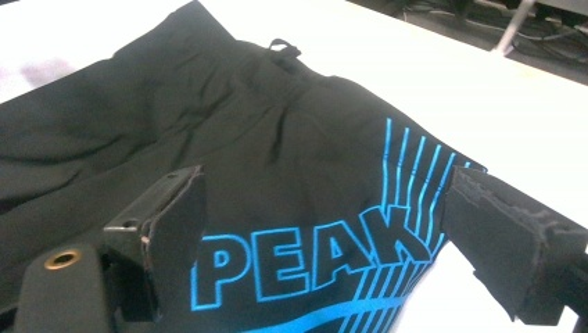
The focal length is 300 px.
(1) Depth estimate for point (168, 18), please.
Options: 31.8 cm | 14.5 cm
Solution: 31.8 cm
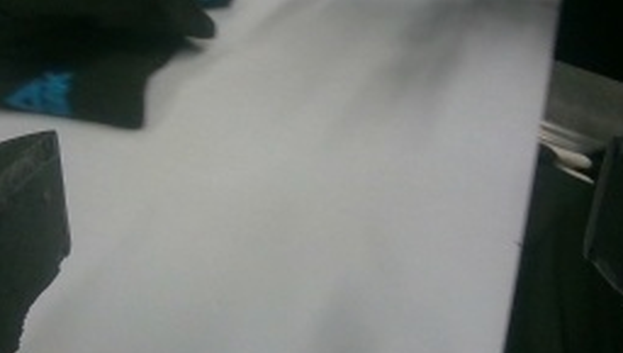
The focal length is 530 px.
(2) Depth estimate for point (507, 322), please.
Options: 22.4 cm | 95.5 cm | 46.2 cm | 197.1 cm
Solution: 22.4 cm
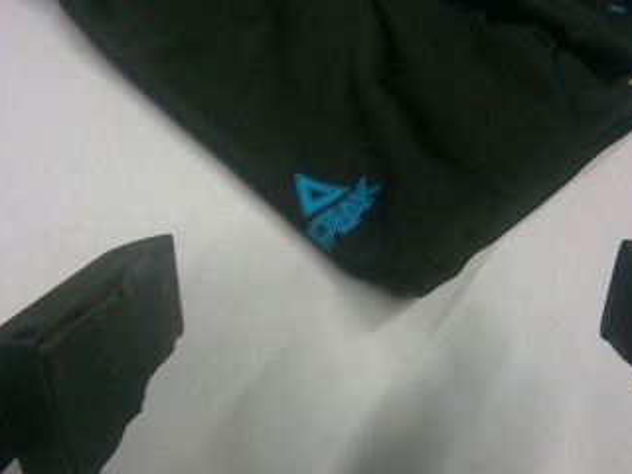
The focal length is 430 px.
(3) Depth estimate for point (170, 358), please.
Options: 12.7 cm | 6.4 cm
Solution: 12.7 cm
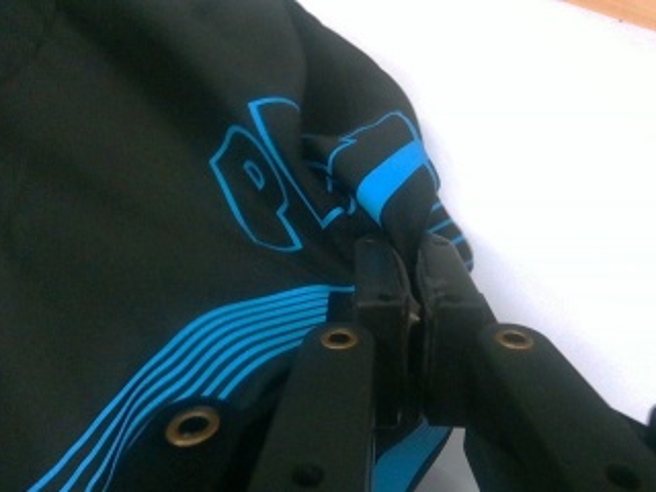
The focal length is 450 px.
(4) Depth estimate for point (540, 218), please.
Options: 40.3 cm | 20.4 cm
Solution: 20.4 cm
